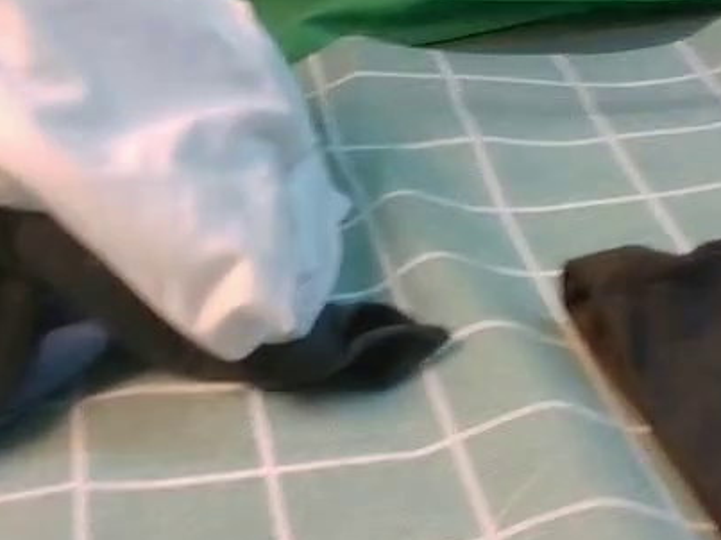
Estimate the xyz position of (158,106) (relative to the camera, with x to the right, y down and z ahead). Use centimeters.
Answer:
(-5.4, -4.4, 42.7)

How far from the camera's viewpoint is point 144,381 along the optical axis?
43.5 cm

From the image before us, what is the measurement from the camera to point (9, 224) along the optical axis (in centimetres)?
41.0

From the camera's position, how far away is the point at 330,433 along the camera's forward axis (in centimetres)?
41.5

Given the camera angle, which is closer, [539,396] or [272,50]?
[539,396]

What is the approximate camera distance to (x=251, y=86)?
45.7 cm

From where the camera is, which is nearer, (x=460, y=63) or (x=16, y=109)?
(x=16, y=109)

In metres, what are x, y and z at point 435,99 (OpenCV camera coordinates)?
(0.026, -0.060, 0.568)

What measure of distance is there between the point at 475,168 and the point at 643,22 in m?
0.140

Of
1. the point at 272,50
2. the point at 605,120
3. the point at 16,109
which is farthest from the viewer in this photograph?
the point at 605,120

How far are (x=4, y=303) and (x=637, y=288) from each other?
0.549 ft

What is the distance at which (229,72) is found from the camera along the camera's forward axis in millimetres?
453

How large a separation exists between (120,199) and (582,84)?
0.244 m

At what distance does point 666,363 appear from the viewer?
42.2cm

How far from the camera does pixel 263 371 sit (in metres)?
0.424

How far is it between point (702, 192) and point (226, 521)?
0.211m

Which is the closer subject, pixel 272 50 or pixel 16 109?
pixel 16 109

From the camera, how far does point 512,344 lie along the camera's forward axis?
435 mm

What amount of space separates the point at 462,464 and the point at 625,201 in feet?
0.482

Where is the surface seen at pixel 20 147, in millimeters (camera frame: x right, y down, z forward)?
(-82, -30, 387)

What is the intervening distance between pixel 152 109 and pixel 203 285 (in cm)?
5.6

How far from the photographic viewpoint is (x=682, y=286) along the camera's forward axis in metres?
0.439

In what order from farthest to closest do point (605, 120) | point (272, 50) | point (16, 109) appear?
1. point (605, 120)
2. point (272, 50)
3. point (16, 109)
